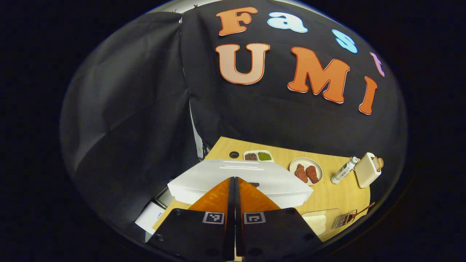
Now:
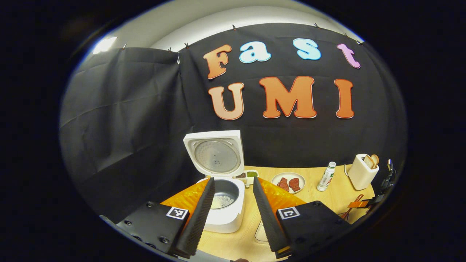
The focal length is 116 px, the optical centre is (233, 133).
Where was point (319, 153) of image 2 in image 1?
[333, 140]
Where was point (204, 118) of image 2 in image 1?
[202, 79]
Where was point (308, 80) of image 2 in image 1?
[344, 66]
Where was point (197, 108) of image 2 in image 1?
[195, 67]
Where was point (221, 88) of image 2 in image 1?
[236, 46]
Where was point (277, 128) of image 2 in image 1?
[299, 104]
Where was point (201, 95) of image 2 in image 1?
[203, 52]
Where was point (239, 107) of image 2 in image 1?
[257, 71]
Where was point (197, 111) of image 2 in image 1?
[196, 71]
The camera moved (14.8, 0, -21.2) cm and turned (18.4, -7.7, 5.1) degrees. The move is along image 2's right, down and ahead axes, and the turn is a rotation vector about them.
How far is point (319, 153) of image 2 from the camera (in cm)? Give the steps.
In image 1: (333, 140)
Lens distortion: too large to triangulate
Depth ≈ 66.2 cm
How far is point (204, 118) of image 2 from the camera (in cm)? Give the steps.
In image 1: (202, 79)
Lens distortion: too large to triangulate
Depth ≈ 110.9 cm
